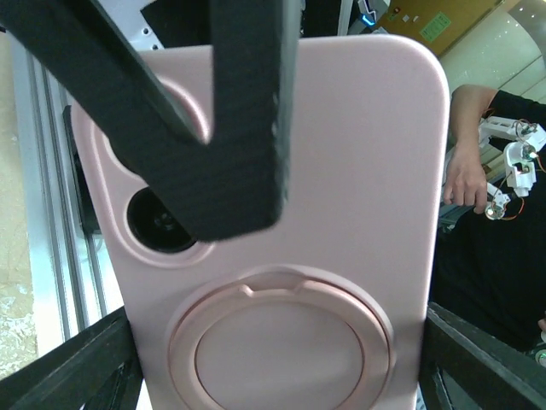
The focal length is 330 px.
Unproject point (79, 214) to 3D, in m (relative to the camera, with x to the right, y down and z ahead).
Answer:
(-0.222, 0.010, 0.378)

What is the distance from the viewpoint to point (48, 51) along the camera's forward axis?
45mm

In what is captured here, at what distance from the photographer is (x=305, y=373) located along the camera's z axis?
0.078 metres

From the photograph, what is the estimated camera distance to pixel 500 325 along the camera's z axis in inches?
28.67

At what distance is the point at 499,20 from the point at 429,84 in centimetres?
425.2

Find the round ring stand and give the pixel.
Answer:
[282, 351]

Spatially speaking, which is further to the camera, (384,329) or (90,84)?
(384,329)

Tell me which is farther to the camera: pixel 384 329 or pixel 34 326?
pixel 34 326

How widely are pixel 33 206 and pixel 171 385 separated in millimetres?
371

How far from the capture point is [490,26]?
3.292 metres

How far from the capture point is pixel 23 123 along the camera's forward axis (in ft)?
1.304

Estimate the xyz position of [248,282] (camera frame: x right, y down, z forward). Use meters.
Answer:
(-0.005, 0.016, 0.072)

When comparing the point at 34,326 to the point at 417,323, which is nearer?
the point at 417,323

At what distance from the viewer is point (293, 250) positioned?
7.0cm

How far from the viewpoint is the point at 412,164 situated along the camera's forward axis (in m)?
0.065

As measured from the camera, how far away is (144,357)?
3.19 inches

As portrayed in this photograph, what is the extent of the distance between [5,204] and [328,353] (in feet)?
1.251
